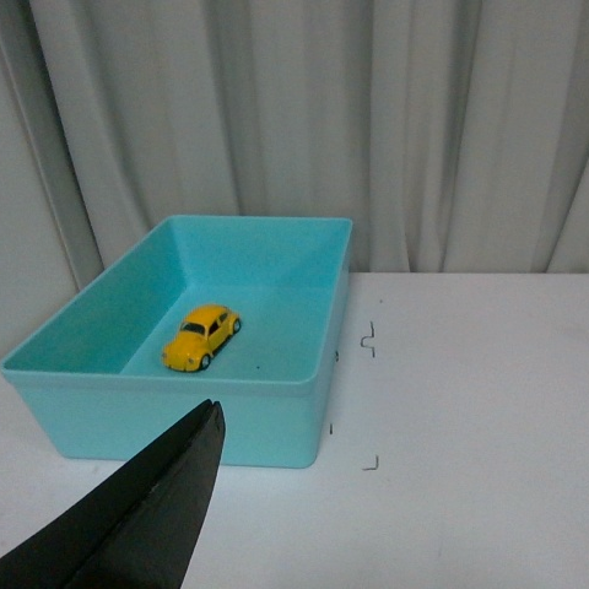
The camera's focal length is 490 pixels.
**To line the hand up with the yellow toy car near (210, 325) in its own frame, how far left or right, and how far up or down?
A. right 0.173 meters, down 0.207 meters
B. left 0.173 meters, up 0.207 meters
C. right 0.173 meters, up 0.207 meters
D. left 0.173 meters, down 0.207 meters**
D

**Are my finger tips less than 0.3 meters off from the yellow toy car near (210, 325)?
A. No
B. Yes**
A

